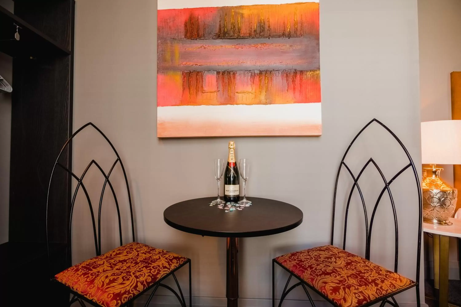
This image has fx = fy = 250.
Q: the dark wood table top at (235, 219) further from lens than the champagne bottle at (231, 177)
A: no
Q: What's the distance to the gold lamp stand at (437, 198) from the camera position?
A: Estimated at 1.42 m.
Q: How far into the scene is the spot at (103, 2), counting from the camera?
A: 1.56 m from the camera.
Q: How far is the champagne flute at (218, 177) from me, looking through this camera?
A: It's 1.32 m away.
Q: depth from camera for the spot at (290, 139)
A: Looks like 1.47 m.
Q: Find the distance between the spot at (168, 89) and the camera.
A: Estimated at 1.50 m.
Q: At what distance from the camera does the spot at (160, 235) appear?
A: It's about 1.51 m away.
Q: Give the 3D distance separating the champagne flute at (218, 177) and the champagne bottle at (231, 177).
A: Close to 0.07 m.
